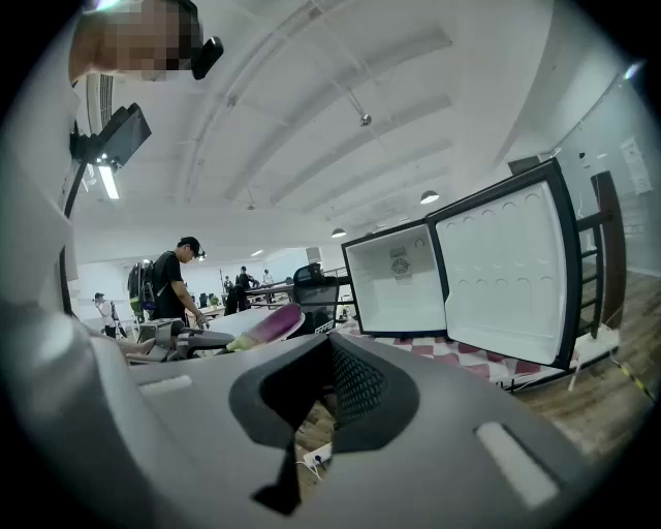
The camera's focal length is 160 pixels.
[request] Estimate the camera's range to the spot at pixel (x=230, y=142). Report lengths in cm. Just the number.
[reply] 221.6
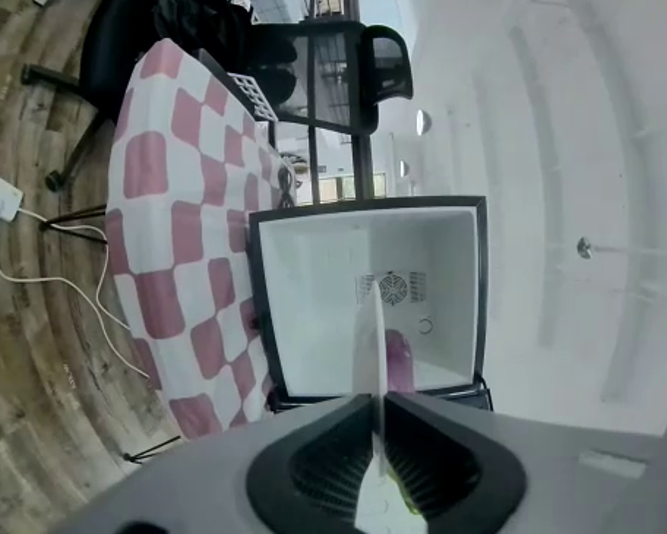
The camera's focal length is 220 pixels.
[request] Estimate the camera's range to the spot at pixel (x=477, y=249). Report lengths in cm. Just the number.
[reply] 38.1
